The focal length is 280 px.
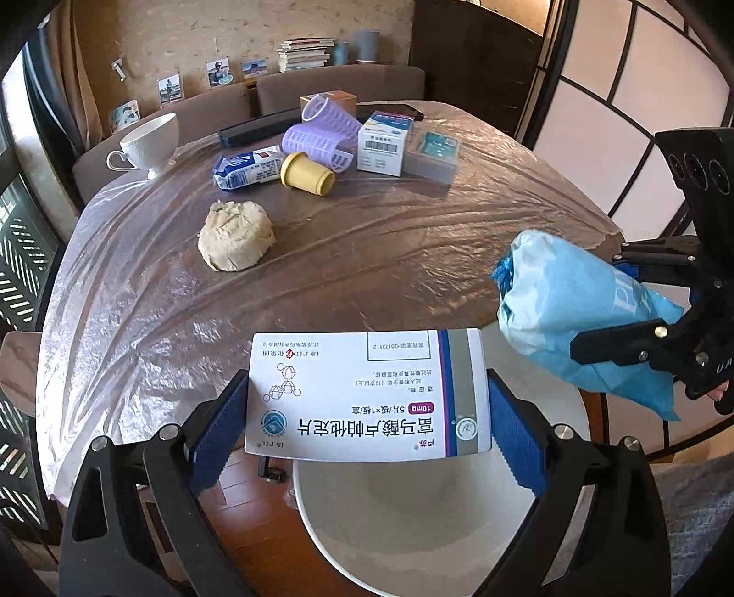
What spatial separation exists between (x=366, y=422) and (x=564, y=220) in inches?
11.48

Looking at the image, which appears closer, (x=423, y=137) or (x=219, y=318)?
(x=219, y=318)

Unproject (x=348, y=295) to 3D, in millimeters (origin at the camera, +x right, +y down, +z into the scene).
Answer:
(-9, -3, 175)

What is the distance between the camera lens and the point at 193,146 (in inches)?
12.19

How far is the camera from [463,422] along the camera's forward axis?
0.091 meters

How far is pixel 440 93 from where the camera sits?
126.3 centimetres

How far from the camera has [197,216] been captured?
0.216 meters

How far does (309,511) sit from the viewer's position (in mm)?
159

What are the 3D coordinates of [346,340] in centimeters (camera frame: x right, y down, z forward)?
(-0.7, 1.5, 10.8)

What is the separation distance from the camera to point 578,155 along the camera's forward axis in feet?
2.302

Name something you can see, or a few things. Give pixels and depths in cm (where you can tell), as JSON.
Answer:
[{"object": "white bin", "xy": [413, 519]}, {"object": "medicine box", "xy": [367, 395], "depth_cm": 9.7}, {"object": "counter", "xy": [367, 257], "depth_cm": 19.3}]

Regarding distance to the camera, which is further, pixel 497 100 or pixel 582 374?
pixel 497 100

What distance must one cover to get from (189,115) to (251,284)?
1.224 meters

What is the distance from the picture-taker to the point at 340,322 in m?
0.164

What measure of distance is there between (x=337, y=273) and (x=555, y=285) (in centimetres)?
13.0

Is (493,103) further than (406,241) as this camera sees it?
Yes

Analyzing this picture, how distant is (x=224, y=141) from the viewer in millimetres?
280
